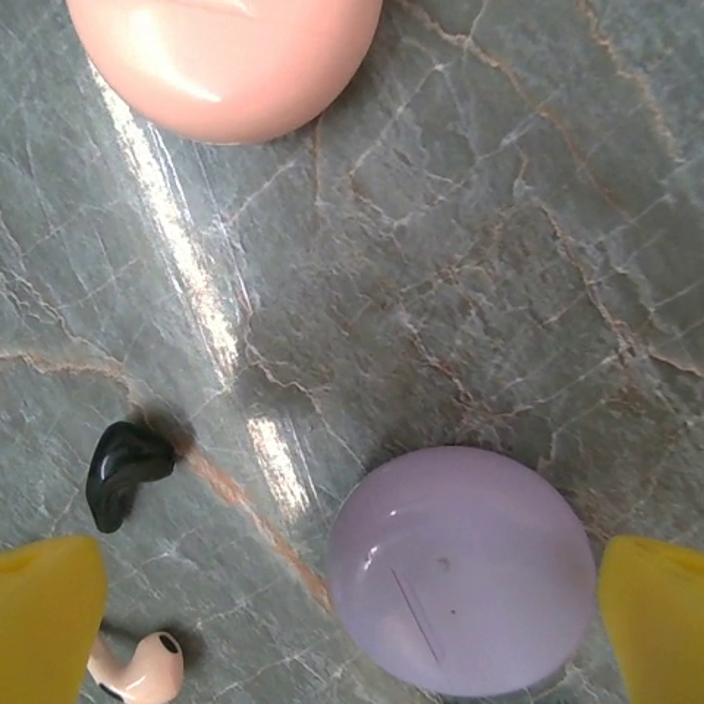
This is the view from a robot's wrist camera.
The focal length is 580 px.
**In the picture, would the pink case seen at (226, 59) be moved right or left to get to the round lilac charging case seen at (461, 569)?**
Right.

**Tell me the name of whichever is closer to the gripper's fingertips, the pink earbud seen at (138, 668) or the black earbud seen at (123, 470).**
The black earbud.

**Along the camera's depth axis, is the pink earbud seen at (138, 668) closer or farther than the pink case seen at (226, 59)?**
Farther.

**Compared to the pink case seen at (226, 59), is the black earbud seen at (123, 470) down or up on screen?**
Down.

